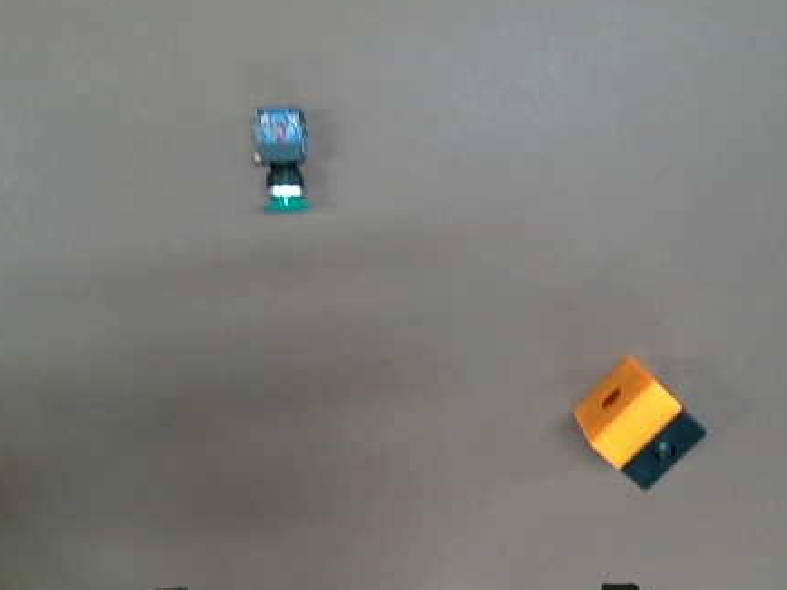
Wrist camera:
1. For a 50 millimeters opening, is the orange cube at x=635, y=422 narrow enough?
no
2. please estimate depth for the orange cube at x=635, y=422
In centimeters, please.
approx. 55.3 centimeters
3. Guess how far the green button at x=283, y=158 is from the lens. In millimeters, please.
approx. 542 millimeters
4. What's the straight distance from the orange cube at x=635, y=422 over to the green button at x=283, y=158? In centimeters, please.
approx. 34.5 centimeters
